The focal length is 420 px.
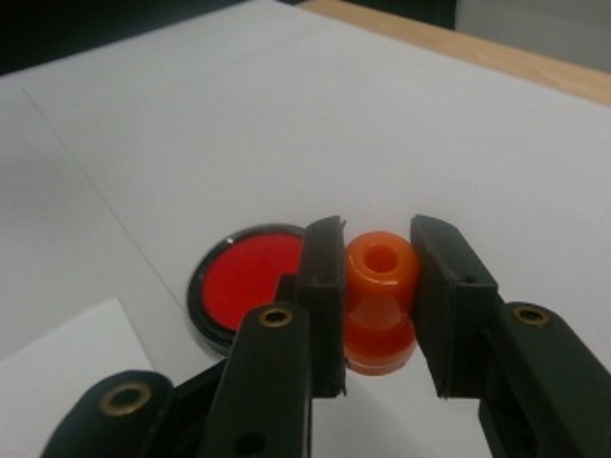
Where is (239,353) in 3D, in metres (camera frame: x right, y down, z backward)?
(-0.010, 0.018, -0.062)

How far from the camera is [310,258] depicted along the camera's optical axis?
0.085m

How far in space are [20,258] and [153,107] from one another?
0.528 ft

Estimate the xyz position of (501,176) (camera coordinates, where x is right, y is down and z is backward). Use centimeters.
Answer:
(11.4, -3.1, -23.3)

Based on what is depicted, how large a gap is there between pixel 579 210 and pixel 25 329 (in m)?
0.276

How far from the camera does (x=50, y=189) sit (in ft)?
0.909

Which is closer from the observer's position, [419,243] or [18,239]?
[419,243]

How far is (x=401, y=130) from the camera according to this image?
0.920 feet

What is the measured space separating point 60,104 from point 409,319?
1.236 ft

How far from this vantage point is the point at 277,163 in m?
0.269

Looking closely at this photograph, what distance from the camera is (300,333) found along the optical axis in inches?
2.60

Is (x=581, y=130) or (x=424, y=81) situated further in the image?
(x=424, y=81)

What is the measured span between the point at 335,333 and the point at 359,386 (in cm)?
9.3

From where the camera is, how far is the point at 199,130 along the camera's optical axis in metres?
0.310

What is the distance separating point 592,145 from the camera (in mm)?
243

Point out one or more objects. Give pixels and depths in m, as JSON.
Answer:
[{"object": "orange stamp", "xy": [379, 300], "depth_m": 0.091}]

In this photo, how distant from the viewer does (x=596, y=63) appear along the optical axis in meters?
1.303

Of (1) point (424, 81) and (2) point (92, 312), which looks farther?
(1) point (424, 81)
